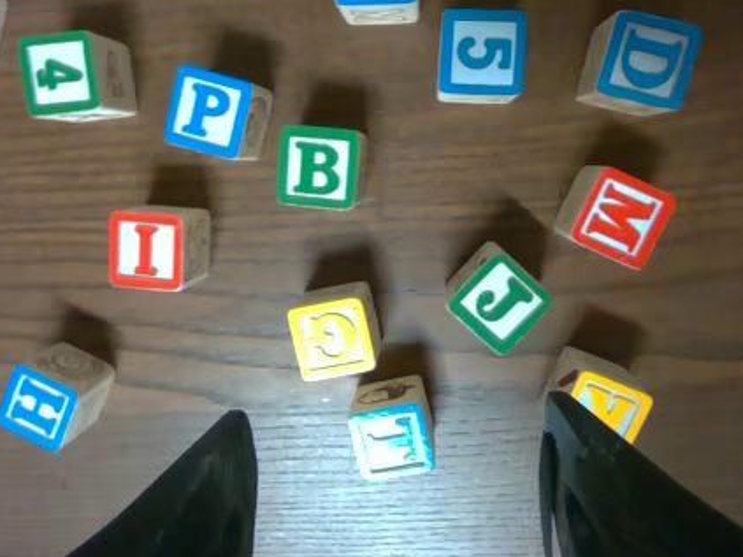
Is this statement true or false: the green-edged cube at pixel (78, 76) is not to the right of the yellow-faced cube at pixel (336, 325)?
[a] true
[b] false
[a] true
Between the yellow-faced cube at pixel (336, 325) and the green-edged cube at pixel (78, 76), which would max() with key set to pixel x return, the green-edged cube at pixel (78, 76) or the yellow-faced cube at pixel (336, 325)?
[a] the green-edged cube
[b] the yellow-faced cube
[b] the yellow-faced cube
